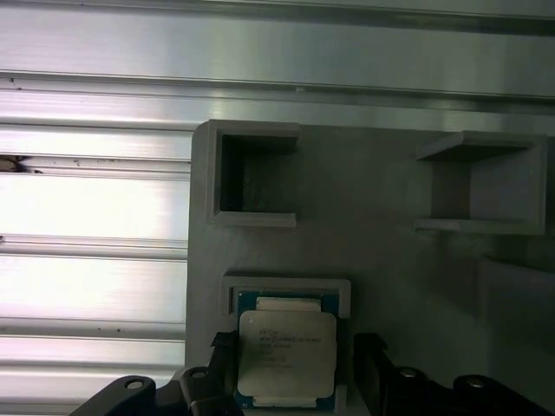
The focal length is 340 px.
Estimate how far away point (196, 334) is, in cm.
16.2
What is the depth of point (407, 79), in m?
0.17
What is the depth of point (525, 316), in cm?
13.9
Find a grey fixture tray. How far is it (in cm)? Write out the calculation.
Position in the image: (488, 175)
Edge pixels: (432, 180), (545, 185)
Apparent span = √((545 − 432)² + (185 − 180)²) = 113 px
Real span ≈ 4.6 cm
Depth = focal length × real span / apparent span = 340 × 4.6 / 113 = 13.8 cm
